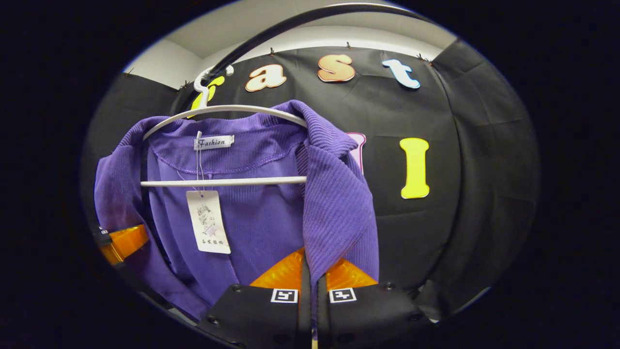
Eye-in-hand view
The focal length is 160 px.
<question>Where in the image can you see the purple ribbed jacket?</question>
<answer>(252, 214)</answer>
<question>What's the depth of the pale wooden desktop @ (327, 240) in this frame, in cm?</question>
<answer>no pale wooden desktop visible</answer>
<question>Checking: how far is the point at (392, 130) from my camera right now, in cm?</question>
<answer>58.2 centimetres</answer>
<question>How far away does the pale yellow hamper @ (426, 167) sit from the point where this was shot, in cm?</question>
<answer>not visible</answer>
